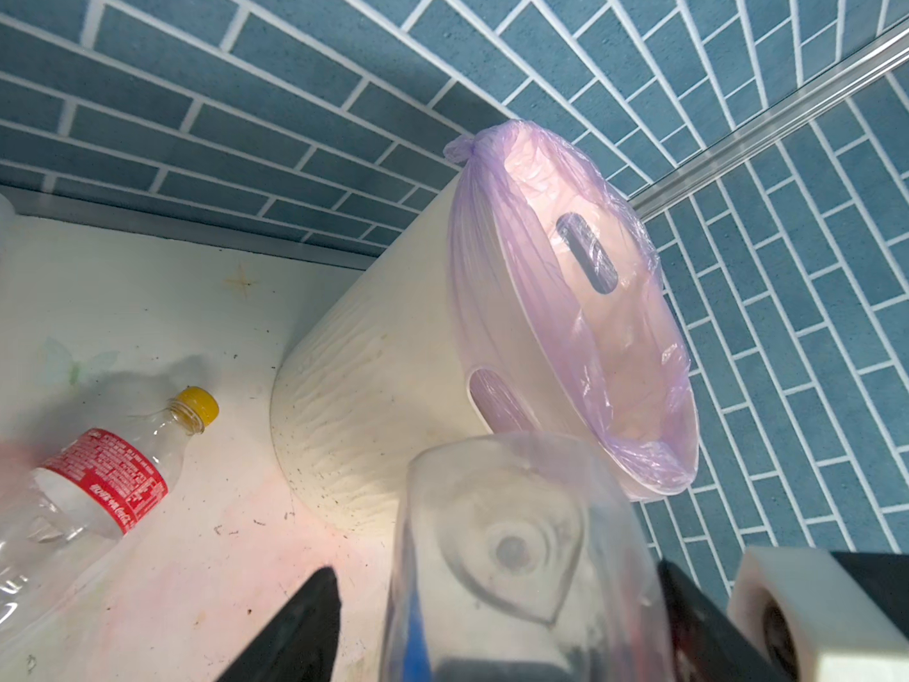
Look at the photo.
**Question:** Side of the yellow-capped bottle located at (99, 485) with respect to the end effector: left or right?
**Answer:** left

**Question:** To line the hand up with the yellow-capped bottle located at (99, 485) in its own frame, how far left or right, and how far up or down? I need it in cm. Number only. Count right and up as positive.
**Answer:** [-23, -10]

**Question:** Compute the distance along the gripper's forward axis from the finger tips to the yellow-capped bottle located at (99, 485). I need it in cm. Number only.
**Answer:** 12

